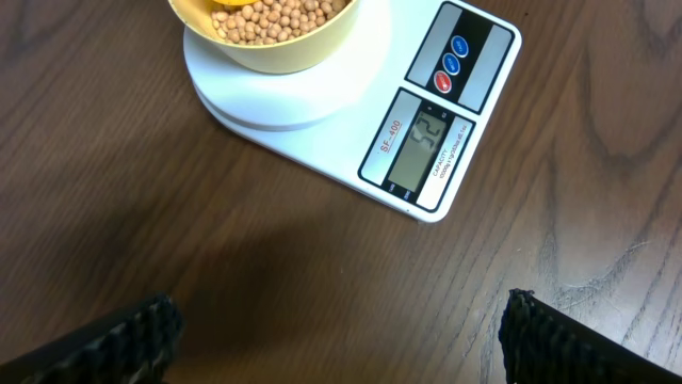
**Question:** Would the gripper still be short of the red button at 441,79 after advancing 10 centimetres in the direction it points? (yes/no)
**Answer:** yes

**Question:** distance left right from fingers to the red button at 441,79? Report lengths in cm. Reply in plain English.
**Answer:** With respect to the gripper tips, the lateral displacement of the red button at 441,79 is 6.6 centimetres to the right.

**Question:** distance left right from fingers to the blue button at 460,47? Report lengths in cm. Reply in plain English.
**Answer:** Measured left/right from the fingertips, the blue button at 460,47 sits 8.0 centimetres to the right.

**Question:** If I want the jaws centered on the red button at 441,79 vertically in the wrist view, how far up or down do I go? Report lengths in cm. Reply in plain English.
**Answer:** The vertical component of the red button at 441,79's offset from the gripper axis, in the wrist image, is 3.9 centimetres up.

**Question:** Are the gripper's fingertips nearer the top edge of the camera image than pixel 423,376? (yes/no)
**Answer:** Yes.

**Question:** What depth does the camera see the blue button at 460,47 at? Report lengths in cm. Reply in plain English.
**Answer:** The camera is separated from the blue button at 460,47 by 23.4 centimetres.

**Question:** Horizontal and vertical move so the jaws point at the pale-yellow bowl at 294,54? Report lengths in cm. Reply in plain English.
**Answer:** To point right at the pale-yellow bowl, I need to shift 2.6 centimetres to the left and 5.7 centimetres up.

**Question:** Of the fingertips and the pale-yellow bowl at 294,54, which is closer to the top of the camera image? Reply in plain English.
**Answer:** The pale-yellow bowl at 294,54 is closer to the top edge than the fingertips.

